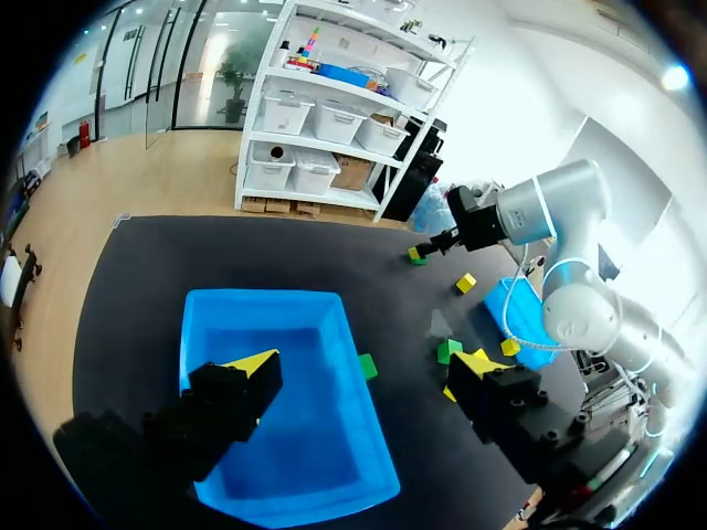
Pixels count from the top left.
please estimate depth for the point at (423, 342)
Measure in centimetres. 35.3 centimetres
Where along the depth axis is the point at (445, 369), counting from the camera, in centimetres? 33.4 centimetres
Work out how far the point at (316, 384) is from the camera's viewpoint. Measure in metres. 0.245 metres
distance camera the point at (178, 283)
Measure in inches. 9.8 inches
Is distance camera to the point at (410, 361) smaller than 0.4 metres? yes
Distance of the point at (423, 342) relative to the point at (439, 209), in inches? 63.8 inches
